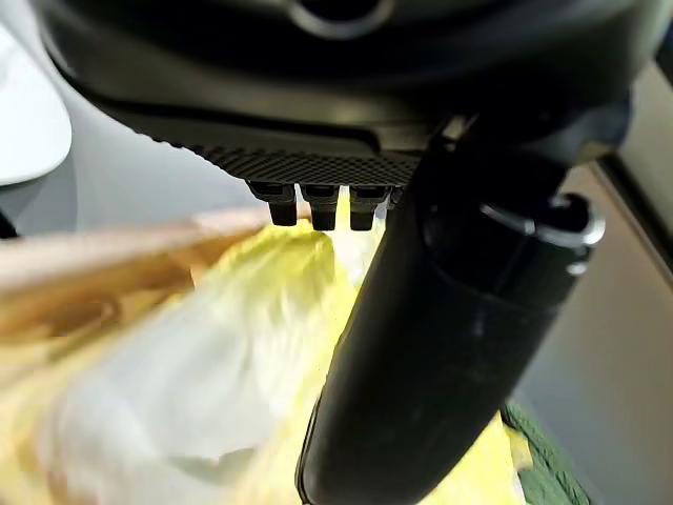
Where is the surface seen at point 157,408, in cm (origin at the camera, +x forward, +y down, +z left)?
(13.6, 6.1, 8.3)

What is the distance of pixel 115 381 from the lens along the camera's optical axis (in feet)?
0.453

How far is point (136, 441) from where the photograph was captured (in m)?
0.128

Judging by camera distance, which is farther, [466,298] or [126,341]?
[126,341]

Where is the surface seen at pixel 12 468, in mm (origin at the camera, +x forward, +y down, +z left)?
(111, 74, 123)

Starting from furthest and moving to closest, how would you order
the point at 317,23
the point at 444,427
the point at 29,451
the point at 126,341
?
the point at 126,341
the point at 29,451
the point at 444,427
the point at 317,23

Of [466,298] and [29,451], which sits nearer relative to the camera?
[466,298]

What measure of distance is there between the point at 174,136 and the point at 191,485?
13.3 cm

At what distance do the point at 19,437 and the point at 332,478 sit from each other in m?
0.132

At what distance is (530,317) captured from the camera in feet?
0.171

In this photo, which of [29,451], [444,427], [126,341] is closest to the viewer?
[444,427]

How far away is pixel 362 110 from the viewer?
0.167ft

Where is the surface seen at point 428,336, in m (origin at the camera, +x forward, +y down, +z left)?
(0.055, 0.012, -0.013)

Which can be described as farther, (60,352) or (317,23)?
(60,352)

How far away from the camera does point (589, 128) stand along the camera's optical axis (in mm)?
49

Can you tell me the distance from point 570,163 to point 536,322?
26 millimetres

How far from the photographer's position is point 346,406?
0.222 feet

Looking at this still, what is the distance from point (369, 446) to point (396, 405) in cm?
1.3

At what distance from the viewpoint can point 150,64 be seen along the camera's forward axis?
0.046m

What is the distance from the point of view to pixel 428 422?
0.063 m

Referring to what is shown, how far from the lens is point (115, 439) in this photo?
0.125 metres

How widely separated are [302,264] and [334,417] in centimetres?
13.0

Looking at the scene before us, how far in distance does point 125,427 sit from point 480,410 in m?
0.139
